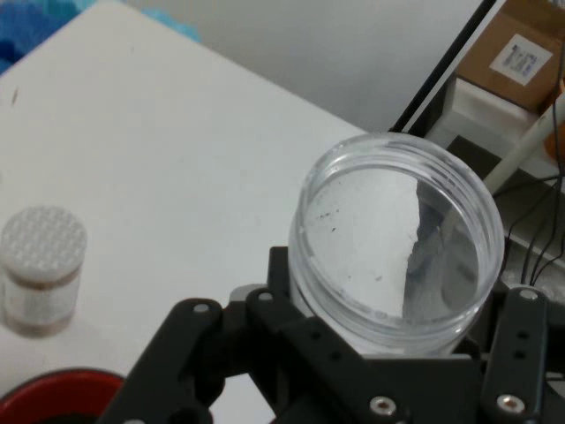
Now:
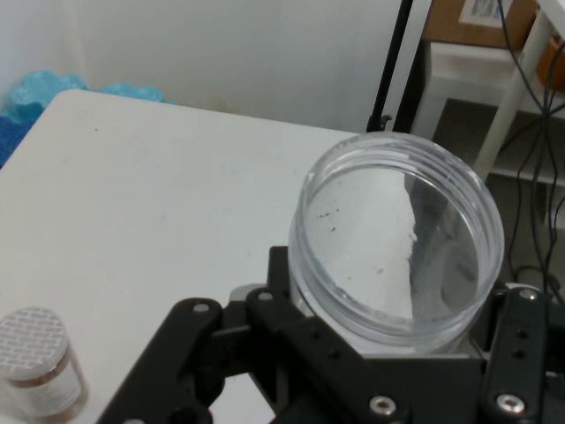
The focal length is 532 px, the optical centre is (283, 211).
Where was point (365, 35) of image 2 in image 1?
[405, 50]
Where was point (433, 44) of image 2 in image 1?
[458, 80]
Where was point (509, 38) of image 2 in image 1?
[528, 100]
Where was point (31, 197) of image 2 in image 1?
[52, 96]
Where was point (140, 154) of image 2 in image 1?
[171, 90]
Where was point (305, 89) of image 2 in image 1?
[328, 81]
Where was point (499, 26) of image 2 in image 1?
[523, 84]
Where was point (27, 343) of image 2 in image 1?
[45, 243]
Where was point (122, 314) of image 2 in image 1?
[123, 243]
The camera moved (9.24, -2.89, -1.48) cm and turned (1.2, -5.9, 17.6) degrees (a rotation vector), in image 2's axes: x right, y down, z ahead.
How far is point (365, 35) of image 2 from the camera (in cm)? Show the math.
In image 1: (405, 50)
Lens distortion: small
Without the rotation = (405, 50) rotated by (-1.2, 5.9, -17.6) degrees = (408, 20)
Shift in x = 408 - 365 = 43 px
Pixels from centre = 408 - 283 = 125 px
Depth = (focal length × move right - pixels from centre × move ahead) / shift = (532 × 9.24 - 125 × (-1.48)) / 43 = (4915.68 - (-185)) / 43 = 5100.68 / 43 = 118.6 cm
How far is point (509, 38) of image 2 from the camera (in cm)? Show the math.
In image 1: (528, 100)
Lens distortion: small
Without the rotation = (528, 100) rotated by (-1.2, 5.9, -17.6) degrees = (549, 26)
Shift in x = 549 - 509 = 40 px
Pixels from centre = 549 - 283 = 266 px
Depth = (focal length × move right - pixels from centre × move ahead) / shift = (532 × 9.24 - 266 × (-1.48)) / 40 = (4915.68 - (-393.68)) / 40 = 5309.36 / 40 = 132.7 cm
